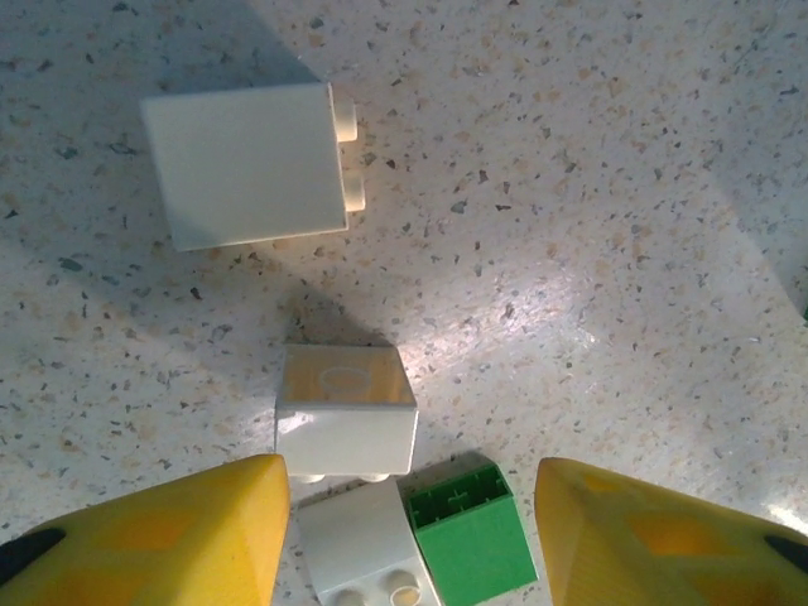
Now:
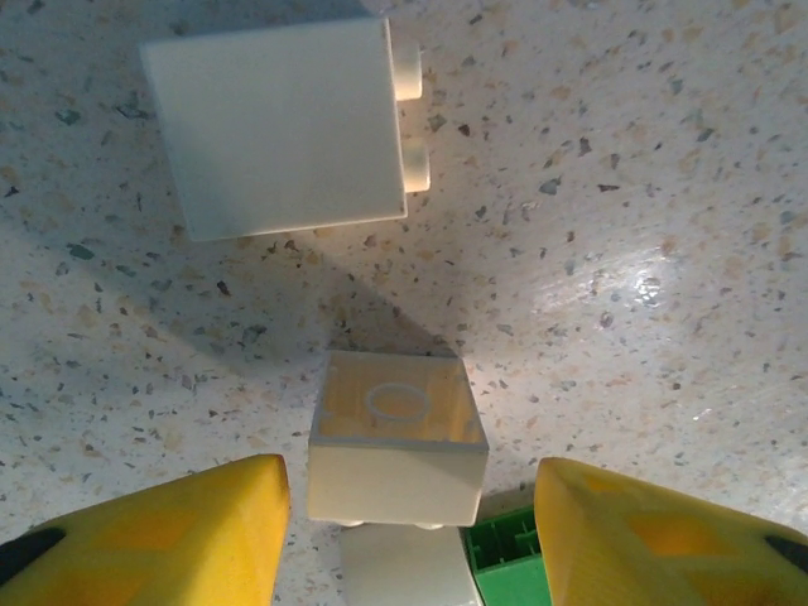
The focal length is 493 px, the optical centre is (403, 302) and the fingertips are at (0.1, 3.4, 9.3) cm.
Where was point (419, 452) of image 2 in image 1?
[364, 412]
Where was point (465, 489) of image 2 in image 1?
[401, 443]
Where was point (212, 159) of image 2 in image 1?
[195, 186]
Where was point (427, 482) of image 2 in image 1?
[371, 438]
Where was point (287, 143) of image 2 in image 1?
[254, 174]
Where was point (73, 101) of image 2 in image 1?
[72, 140]
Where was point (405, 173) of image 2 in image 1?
[346, 196]
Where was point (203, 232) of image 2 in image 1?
[185, 243]
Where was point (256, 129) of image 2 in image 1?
[230, 163]
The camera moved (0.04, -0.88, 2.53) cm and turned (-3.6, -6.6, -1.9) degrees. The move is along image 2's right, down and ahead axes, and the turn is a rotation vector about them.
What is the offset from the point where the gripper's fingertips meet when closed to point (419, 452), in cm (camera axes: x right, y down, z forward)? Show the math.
Same point in image 1: (364, 412)
Lens distortion: small
Without the rotation = (364, 412) rotated by (3.6, 6.6, 1.9) degrees = (418, 379)
Parallax in y = 379 − 452 = -73 px
Pixels from centre = 379 − 302 = 77 px
Depth = (focal length × move down − pixels from centre × move ahead) / parallax = (493 × (-0.88) − 77 × 2.53) / (-73) = (-433.84 − 194.81) / (-73) = -628.65 / (-73) = 8.6 cm
Right of the camera = (x − centre x) × depth / focal length = (419 − 403) × 8.6 / 493 = 0.3 cm
Down from the camera = (y − centre y) × depth / focal length = (452 − 302) × 8.6 / 493 = 2.6 cm
From the fingertips = (right, down, depth) − fingertips = (0.3, 2.6, 8.6) − (0.1, 3.4, 9.3) = (0.2, -0.8, -0.7) cm
Is that point where the fingertips would close? maybe
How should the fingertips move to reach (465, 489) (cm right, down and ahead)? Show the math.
Same point in image 1: (401, 443)
Lens distortion: small
Without the rotation = (401, 443) rotated by (3.6, 6.6, 1.9) degrees = (453, 411)
Parallax in y = 411 − 489 = -78 px
Pixels from centre = 411 − 302 = 109 px
Depth = (focal length × move down − pixels from centre × move ahead) / parallax = (493 × (-0.88) − 109 × 2.53) / (-78) = (-433.84 − 275.77) / (-78) = -709.61 / (-78) = 9.1 cm
Right of the camera = (x − centre x) × depth / focal length = (465 − 403) × 9.1 / 493 = 1.1 cm
Down from the camera = (y − centre y) × depth / focal length = (489 − 302) × 9.1 / 493 = 3.5 cm
From the fingertips = (right, down, depth) − fingertips = (1.1, 3.5, 9.1) − (0.1, 3.4, 9.3) = (1.0, 0.1, -0.2) cm
Is that point where the fingertips would close? yes
